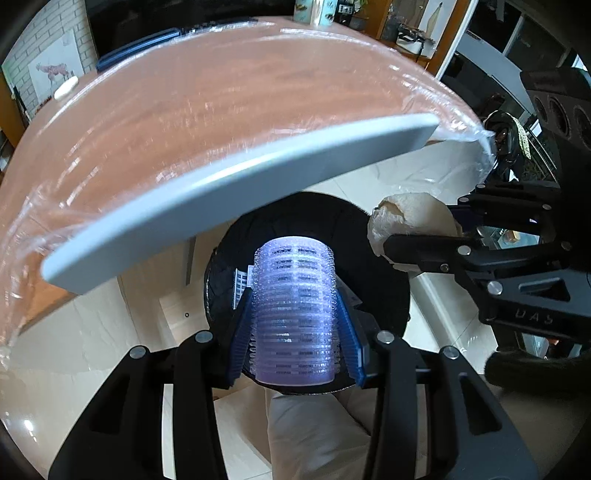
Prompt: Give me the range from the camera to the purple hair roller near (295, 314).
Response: Approx. 9.4 centimeters

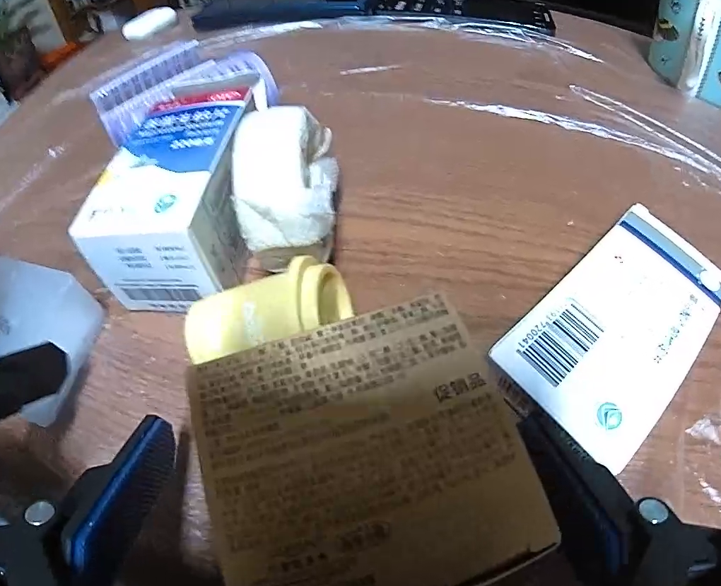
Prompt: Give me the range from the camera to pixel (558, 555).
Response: Approx. 9.4 centimeters

